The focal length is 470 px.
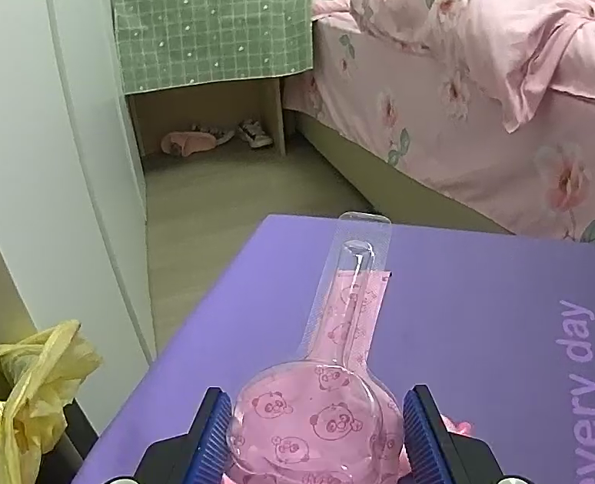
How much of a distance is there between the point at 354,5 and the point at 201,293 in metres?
0.84

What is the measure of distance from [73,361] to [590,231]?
0.65 metres

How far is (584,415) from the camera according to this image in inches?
9.08

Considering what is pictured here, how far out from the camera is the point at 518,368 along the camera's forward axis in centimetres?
27.1

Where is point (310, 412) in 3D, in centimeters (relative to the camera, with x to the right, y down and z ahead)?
(0.3, 4.7, 12.7)

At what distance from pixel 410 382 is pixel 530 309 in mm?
115

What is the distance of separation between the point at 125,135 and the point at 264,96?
72.6 centimetres

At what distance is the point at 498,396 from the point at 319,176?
4.933 ft

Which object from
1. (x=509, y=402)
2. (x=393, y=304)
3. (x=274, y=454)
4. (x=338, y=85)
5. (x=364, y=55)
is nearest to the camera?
(x=274, y=454)

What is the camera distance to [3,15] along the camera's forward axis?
358mm

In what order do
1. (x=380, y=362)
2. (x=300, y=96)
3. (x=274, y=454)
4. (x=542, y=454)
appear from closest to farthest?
(x=274, y=454), (x=542, y=454), (x=380, y=362), (x=300, y=96)

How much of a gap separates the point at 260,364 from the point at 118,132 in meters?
1.09

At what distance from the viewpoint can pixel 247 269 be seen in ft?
1.29

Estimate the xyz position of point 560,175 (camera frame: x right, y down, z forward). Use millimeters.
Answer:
(391, -107, 634)

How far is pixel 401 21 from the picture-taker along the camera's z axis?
2.911 ft

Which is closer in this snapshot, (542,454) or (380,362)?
(542,454)

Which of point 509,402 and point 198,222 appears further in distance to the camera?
point 198,222

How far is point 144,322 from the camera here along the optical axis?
0.97m

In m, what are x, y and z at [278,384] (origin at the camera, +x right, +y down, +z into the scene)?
(-0.006, 0.041, 0.134)

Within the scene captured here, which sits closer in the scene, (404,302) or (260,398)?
(260,398)

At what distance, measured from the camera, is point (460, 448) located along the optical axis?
3.51 inches

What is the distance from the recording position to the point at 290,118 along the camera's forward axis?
196.0cm

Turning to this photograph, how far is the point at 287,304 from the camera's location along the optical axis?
0.35 m
